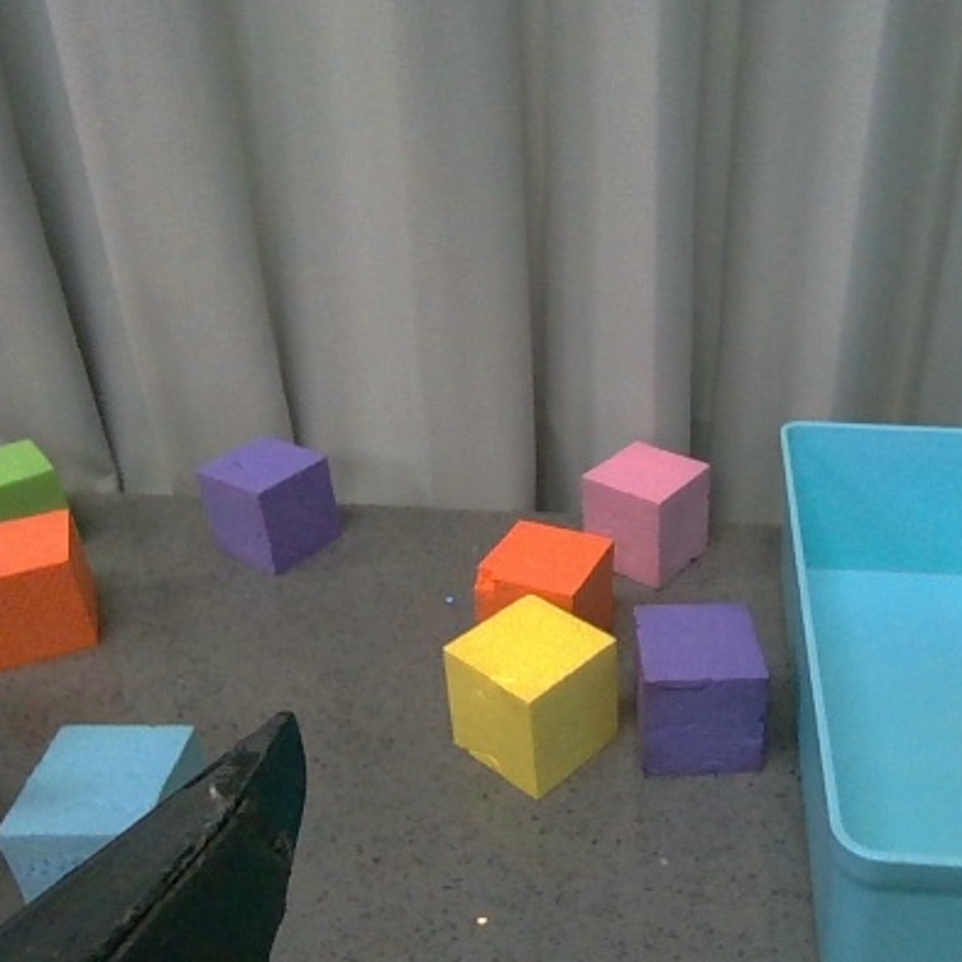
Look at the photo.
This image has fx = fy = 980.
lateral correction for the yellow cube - Left
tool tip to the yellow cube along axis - 10.8 inches
